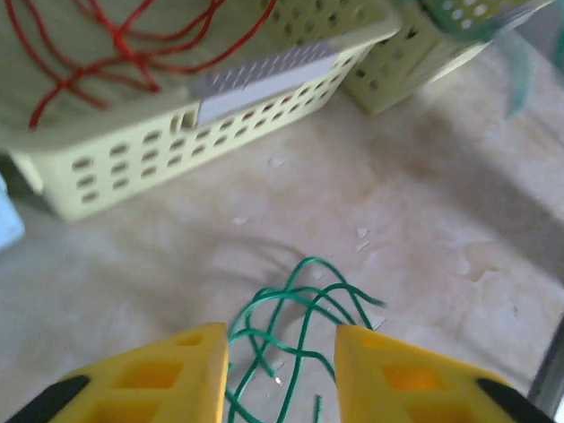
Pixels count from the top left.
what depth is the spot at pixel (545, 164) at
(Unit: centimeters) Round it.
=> about 35 centimetres
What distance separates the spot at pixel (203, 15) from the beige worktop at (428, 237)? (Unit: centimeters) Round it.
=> about 23 centimetres
